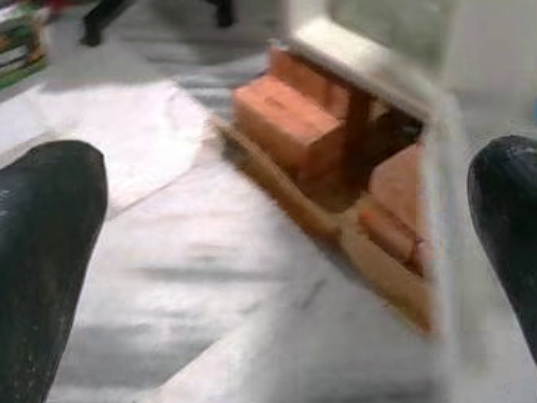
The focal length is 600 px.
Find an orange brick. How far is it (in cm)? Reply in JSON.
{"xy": [282, 120], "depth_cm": 104.8}
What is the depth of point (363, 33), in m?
1.024
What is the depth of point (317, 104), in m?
1.070
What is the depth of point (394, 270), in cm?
88.7
